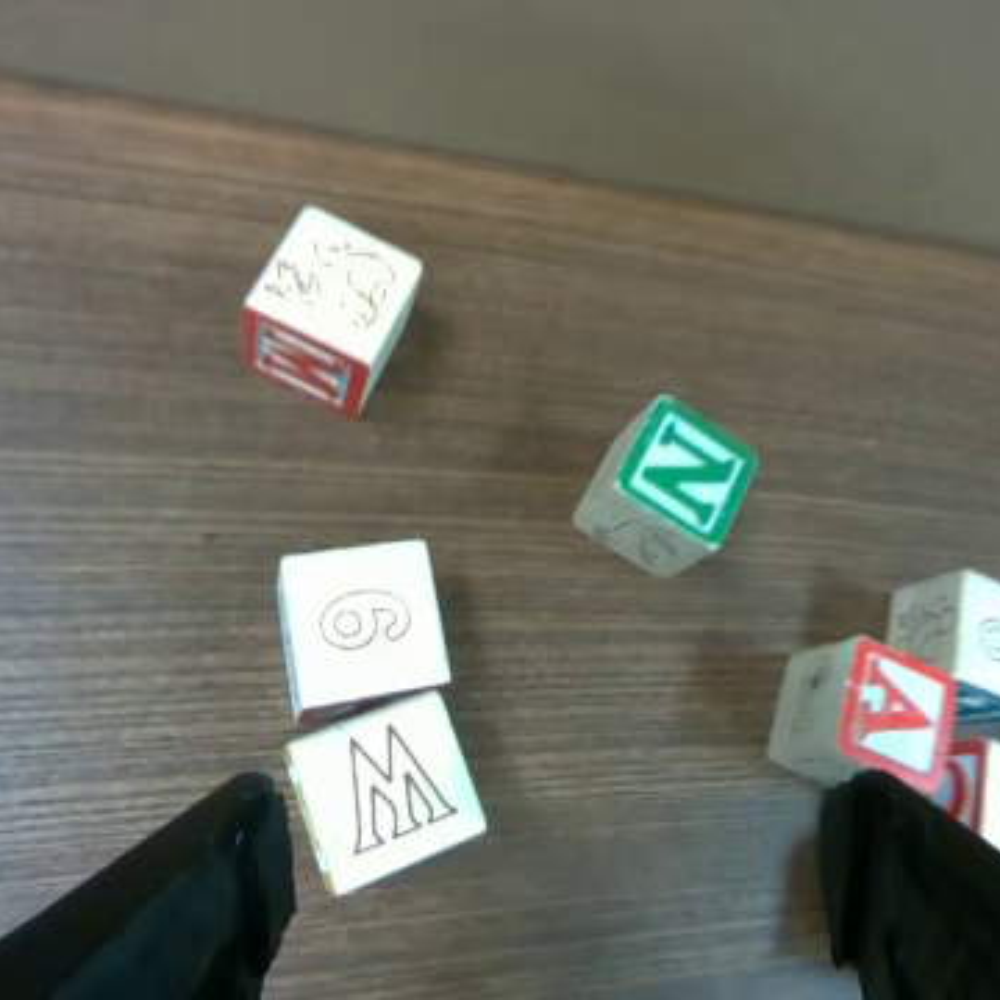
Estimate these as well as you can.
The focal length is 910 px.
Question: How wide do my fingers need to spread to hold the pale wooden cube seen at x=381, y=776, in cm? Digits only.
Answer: 3.1

